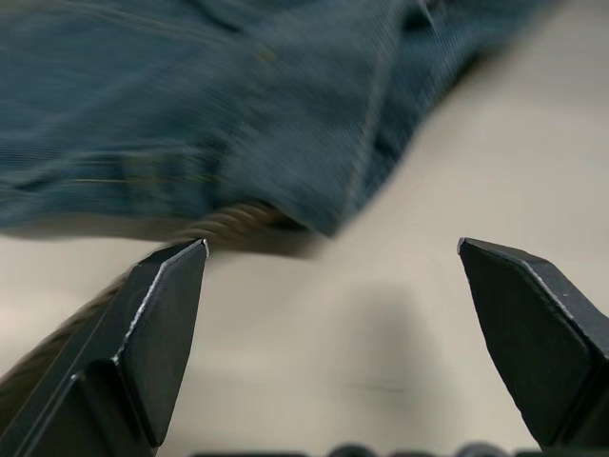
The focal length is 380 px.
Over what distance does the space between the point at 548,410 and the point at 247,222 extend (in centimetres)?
9.0

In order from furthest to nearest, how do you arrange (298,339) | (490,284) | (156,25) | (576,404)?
(156,25)
(298,339)
(490,284)
(576,404)

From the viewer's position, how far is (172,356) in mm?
76

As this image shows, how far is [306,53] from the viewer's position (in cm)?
13.0

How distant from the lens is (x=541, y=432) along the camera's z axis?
2.72 inches

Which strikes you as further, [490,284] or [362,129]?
[362,129]

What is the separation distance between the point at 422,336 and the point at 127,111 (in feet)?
0.442

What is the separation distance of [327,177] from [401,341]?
0.182 feet

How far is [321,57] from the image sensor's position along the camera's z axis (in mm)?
130

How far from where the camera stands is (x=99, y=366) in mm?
58

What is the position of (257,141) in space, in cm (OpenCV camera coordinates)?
(-1.5, -2.9, 12.2)

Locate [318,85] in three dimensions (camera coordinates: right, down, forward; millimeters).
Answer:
(5, -49, 128)

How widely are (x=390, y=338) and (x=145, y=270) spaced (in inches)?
2.96

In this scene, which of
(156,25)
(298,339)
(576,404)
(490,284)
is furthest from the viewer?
(156,25)

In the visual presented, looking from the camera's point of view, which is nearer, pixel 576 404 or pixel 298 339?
pixel 576 404

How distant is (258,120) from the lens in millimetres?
125

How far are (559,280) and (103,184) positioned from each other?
0.140m

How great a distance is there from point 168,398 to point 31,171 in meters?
0.118

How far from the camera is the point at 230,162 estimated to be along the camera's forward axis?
0.400ft

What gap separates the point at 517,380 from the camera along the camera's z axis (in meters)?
0.076

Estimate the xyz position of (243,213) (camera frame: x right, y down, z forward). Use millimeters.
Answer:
(-19, -5, 119)

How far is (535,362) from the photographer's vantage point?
0.230ft

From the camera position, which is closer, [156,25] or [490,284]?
[490,284]
